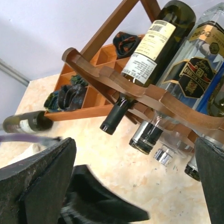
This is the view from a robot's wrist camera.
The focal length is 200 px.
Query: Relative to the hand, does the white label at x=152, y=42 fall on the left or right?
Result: right
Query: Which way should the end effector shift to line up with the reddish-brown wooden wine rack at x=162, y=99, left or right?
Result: right
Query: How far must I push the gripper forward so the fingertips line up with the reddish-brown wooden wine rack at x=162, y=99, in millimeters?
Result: 74 mm
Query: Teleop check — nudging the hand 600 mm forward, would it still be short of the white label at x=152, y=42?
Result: no
